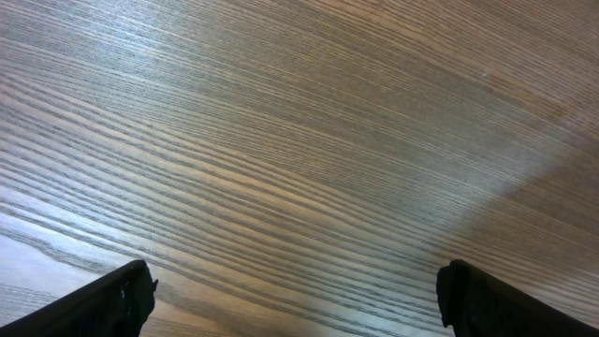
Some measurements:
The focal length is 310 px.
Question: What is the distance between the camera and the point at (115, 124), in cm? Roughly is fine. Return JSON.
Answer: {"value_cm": 22}

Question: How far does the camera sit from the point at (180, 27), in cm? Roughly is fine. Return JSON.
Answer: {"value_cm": 21}

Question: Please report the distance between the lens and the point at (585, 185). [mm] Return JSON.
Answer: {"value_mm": 276}

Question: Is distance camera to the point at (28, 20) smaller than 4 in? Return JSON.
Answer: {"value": false}

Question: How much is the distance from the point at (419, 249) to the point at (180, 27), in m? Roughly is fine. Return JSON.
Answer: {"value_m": 0.26}

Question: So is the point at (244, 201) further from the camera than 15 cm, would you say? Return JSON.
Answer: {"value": true}

